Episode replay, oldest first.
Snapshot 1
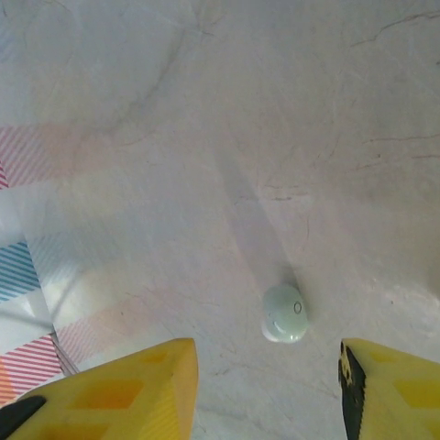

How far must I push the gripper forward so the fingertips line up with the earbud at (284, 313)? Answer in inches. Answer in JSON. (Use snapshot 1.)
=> {"answer_in": 1.3}
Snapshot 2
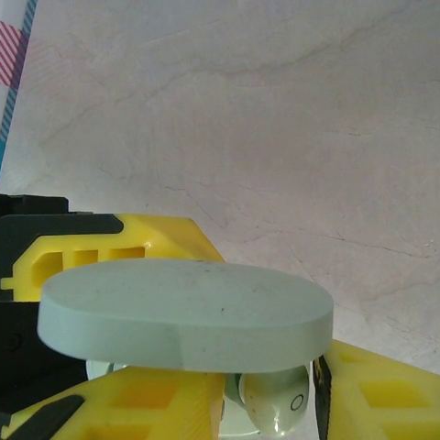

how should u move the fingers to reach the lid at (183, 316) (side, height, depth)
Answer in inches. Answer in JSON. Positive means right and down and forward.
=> {"right_in": -0.6, "down_in": -1.3, "forward_in": -0.9}
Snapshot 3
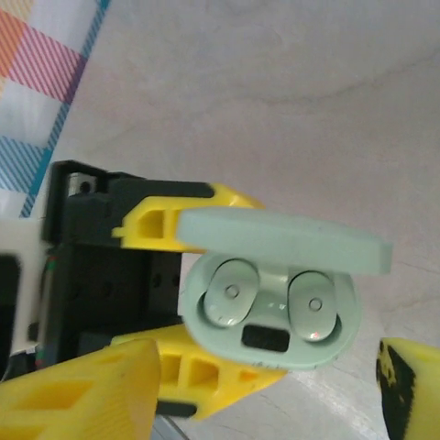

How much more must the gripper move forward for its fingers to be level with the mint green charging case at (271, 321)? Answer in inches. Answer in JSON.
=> {"answer_in": 0.8}
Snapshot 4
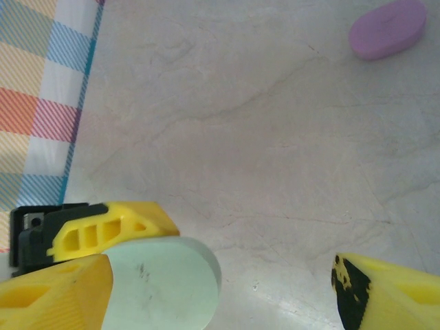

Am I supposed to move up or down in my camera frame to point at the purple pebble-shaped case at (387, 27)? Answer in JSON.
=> {"answer": "up"}
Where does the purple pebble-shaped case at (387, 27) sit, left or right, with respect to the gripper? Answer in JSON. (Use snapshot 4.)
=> {"answer": "right"}
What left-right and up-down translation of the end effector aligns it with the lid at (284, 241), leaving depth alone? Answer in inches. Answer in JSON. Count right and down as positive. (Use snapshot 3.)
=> {"right_in": 0.1, "down_in": -1.3}
